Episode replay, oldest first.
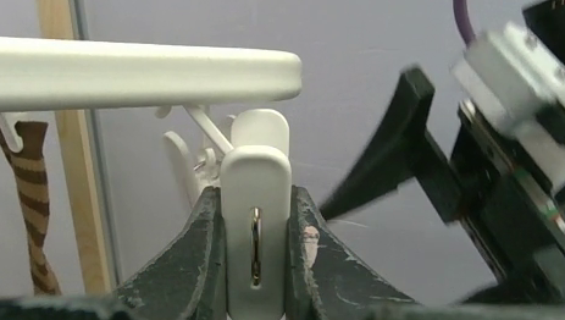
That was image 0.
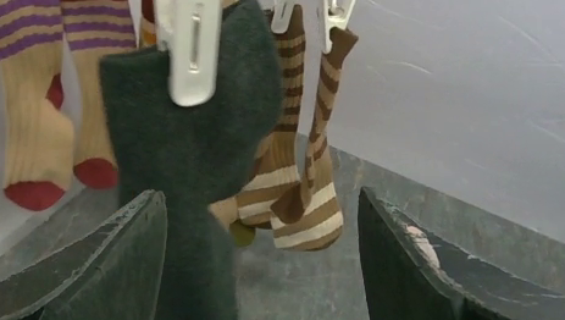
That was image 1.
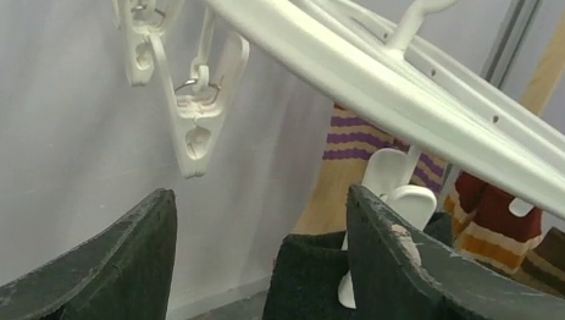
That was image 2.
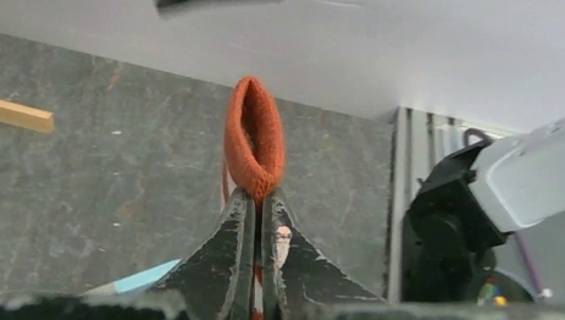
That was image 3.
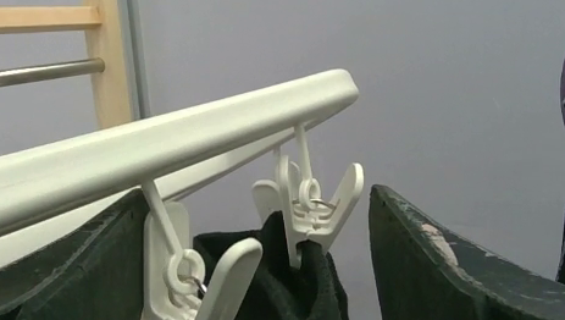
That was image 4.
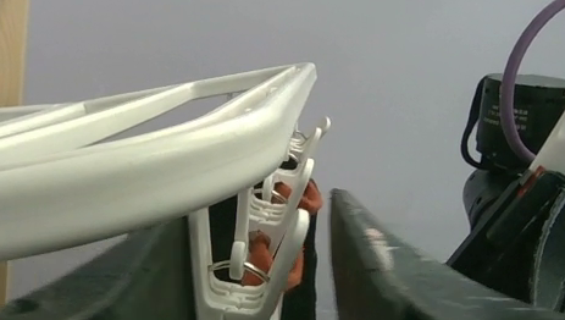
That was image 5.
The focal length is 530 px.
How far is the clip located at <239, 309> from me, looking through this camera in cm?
13.3
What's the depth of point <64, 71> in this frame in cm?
65.9
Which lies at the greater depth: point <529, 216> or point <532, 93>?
point <532, 93>
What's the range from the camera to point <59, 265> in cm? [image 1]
9.2
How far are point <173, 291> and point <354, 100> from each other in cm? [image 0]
52.7
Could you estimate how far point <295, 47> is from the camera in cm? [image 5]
71.3
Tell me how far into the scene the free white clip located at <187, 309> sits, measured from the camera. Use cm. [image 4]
14.2
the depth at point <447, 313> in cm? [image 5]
6.7
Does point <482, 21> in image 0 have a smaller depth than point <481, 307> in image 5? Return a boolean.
False
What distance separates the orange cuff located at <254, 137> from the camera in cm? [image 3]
15.8
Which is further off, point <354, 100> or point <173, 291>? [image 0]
point <354, 100>
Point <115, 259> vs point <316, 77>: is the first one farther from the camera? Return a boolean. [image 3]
False
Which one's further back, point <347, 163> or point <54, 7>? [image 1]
point <347, 163>
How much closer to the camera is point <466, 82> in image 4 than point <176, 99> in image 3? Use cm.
22.0
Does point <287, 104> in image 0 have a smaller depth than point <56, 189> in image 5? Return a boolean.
False
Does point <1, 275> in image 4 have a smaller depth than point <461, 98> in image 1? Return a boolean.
True
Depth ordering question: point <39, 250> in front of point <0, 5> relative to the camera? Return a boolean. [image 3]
True
